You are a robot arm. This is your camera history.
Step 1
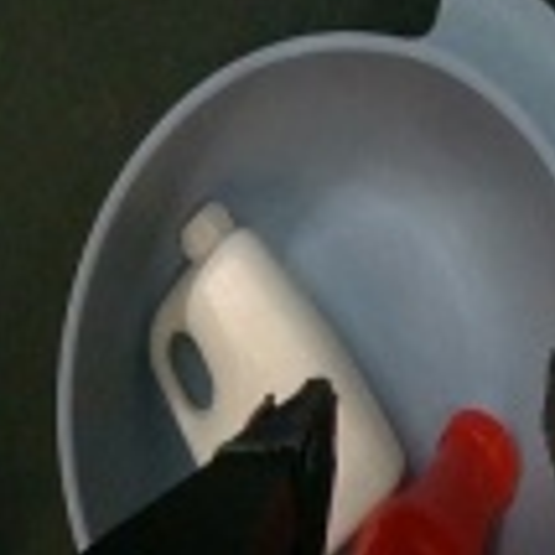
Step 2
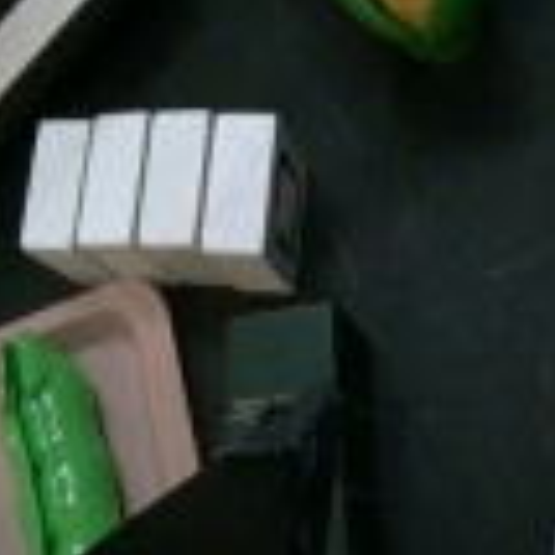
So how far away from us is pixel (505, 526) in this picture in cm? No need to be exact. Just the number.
24
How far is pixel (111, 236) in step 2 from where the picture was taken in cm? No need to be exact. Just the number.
27
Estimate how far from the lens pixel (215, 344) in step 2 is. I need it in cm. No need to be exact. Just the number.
29
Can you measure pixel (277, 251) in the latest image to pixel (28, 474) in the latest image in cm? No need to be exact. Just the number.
10
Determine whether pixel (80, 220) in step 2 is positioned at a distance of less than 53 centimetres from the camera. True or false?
True.
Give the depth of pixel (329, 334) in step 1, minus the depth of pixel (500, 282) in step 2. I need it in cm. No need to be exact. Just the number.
-6
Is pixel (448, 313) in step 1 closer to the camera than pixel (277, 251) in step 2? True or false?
True.
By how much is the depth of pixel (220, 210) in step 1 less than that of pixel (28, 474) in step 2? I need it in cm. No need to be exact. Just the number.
8
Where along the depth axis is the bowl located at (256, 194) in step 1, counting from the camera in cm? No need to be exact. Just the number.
20
